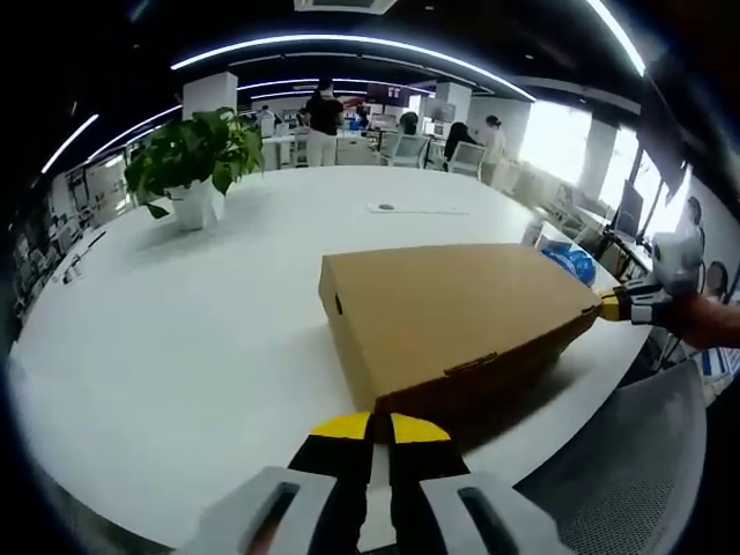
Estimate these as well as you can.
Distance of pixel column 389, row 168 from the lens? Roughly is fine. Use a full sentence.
The distance from the camera to pixel column 389, row 168 is 1.0 m.
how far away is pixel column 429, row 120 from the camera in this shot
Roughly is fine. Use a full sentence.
Seen from the camera, pixel column 429, row 120 lies at a depth of 2.7 m.
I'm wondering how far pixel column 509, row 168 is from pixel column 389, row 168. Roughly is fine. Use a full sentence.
distance from pixel column 389, row 168 to pixel column 509, row 168 is roughly 3.6 m
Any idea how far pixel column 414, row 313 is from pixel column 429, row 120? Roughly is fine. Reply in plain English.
Straight-line distance, pixel column 414, row 313 to pixel column 429, row 120: 3.7 m.
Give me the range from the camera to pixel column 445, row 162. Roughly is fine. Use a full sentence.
The photo places pixel column 445, row 162 at a depth of 2.6 m.
